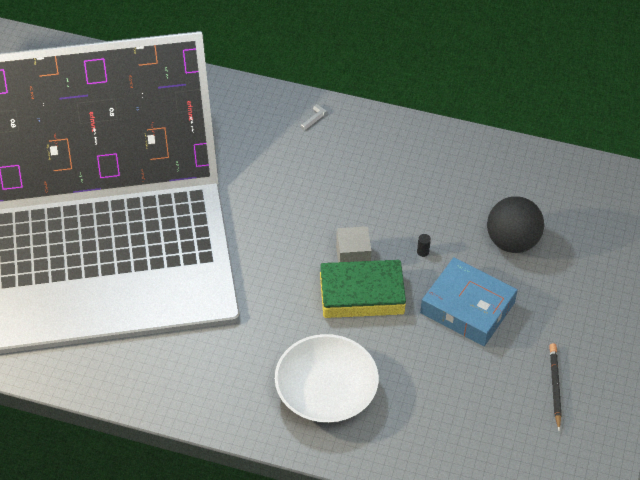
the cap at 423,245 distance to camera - 1.6 metres
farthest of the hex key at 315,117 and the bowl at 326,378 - the hex key
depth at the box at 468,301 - 1.6 metres
